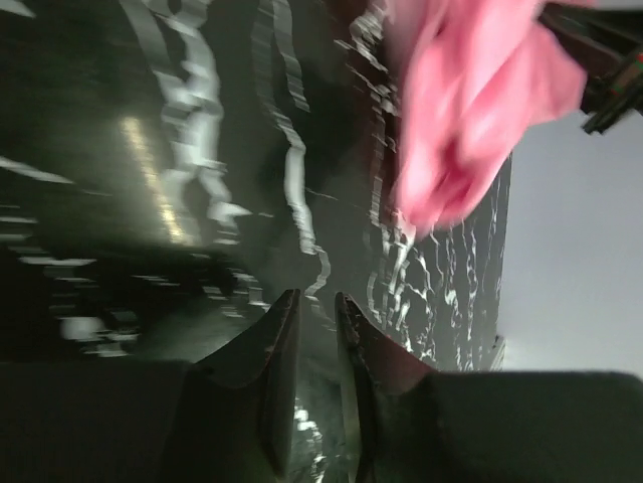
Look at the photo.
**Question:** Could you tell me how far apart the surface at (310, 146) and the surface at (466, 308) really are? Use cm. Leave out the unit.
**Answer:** 32

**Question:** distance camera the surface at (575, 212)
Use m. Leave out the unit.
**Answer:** 0.47

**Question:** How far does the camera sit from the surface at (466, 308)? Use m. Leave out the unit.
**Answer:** 0.42

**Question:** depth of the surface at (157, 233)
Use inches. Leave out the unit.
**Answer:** 5

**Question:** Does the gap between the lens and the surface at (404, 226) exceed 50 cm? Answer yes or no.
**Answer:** No

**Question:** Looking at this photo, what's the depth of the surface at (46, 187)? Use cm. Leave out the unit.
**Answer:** 9

